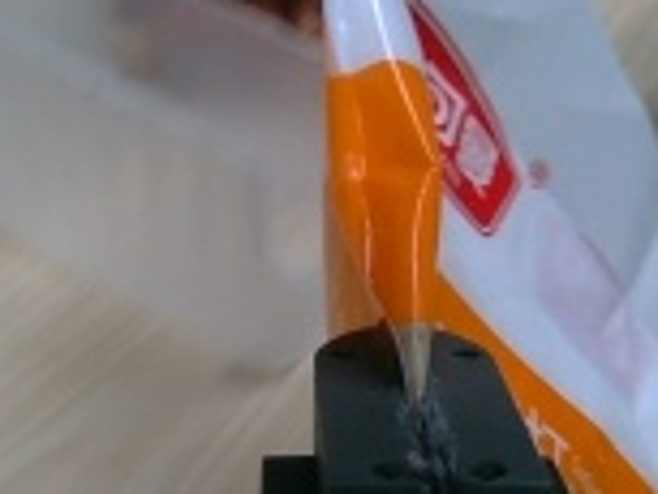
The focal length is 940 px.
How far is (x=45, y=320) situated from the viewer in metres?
0.287

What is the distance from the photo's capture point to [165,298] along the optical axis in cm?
27.3

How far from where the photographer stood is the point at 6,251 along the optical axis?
0.303 metres

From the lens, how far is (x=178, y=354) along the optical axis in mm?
287

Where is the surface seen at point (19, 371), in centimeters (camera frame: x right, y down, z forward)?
(-9.1, 3.7, 27.2)

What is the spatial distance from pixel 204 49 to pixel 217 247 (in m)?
0.106

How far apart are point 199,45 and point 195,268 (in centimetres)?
10.1

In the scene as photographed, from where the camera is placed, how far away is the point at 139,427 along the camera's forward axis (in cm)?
26.6

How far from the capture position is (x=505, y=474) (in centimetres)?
8.0

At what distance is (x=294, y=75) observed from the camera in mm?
310

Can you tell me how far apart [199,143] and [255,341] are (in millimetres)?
72

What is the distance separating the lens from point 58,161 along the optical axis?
10.09 inches

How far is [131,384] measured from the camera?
27.6 centimetres

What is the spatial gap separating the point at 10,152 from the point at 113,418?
81mm

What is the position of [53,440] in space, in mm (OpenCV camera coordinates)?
(-78, 55, 258)

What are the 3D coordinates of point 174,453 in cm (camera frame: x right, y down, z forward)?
(-4.4, 5.9, 26.2)
